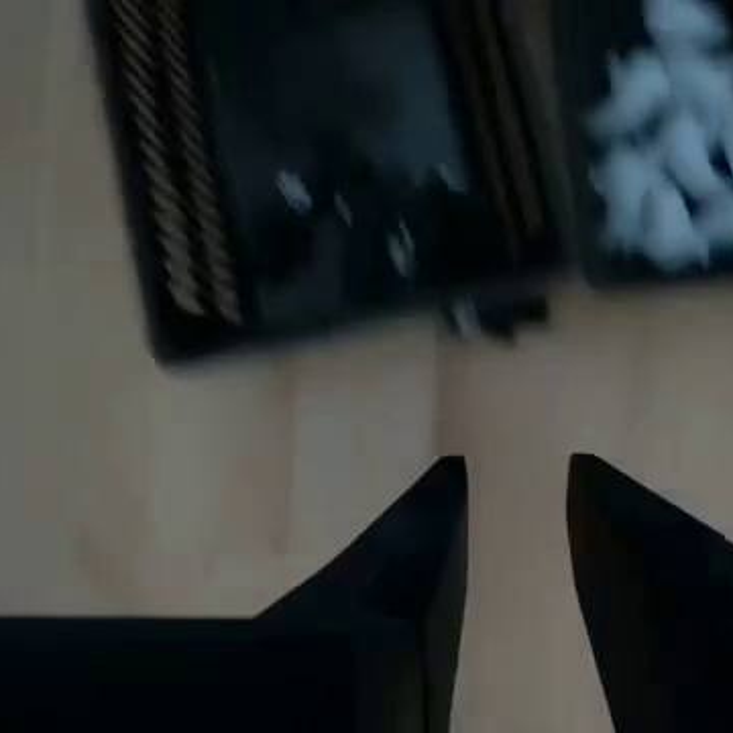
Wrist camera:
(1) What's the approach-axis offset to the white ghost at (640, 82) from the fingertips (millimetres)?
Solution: Still 142 mm.
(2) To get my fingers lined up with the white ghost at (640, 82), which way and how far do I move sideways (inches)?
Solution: Probably 2.1 in to the right.
